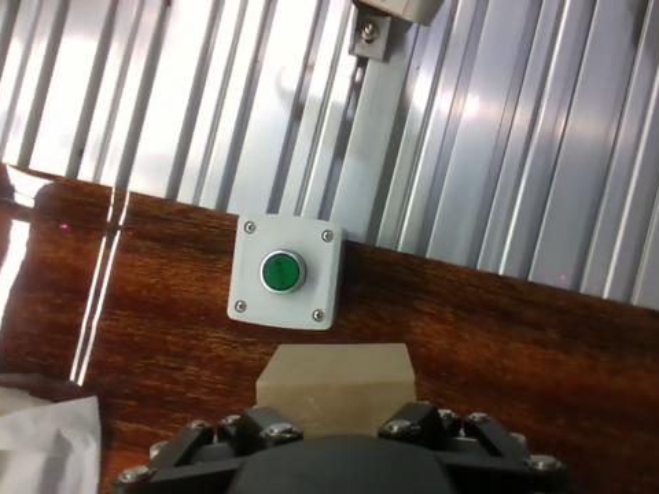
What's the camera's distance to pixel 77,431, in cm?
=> 47.4
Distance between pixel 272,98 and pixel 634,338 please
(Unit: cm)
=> 33.3
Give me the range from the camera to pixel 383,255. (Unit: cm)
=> 47.7
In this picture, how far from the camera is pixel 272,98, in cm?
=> 48.6
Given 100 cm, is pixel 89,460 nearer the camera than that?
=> Yes.
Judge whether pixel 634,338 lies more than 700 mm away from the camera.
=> No.
